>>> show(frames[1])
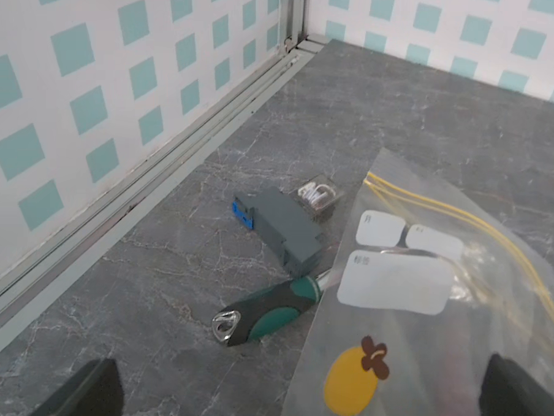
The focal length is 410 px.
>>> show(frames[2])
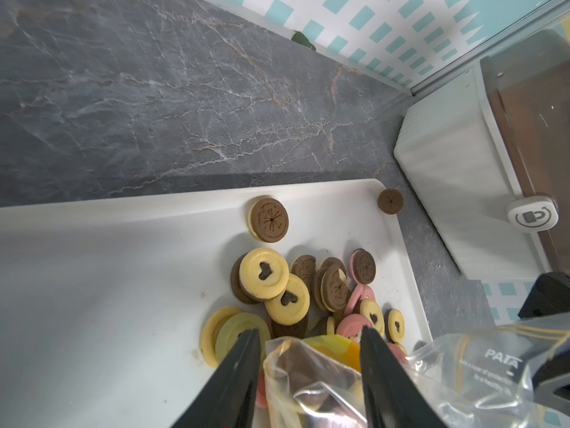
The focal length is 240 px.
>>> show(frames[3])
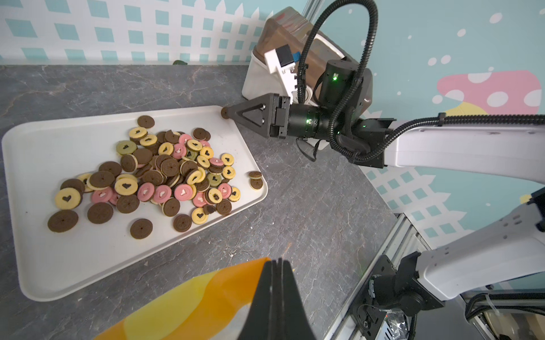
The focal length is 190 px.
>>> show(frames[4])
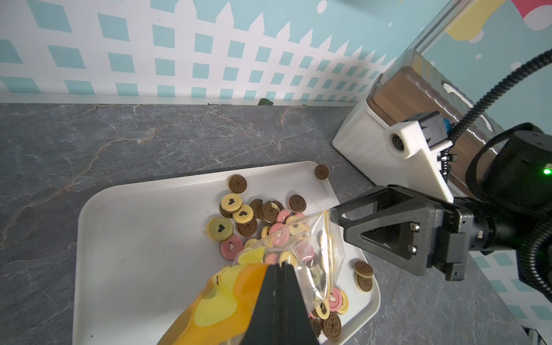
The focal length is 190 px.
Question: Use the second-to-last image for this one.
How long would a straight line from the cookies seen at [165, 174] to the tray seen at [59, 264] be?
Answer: 0.170 meters.

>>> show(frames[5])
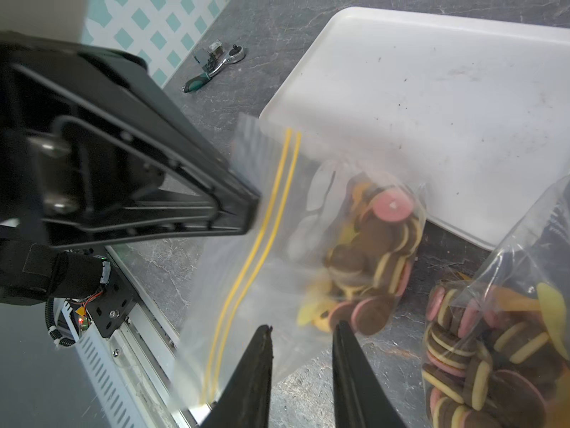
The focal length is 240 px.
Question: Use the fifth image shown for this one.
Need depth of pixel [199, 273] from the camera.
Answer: 0.357 meters.

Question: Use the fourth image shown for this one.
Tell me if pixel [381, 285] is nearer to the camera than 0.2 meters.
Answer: No.

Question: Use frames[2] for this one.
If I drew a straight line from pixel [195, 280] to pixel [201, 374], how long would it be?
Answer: 0.045 meters.

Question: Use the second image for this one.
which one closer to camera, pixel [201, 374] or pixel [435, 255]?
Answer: Pixel [201, 374].

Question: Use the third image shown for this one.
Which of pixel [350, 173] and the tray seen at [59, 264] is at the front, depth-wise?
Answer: The tray seen at [59, 264].

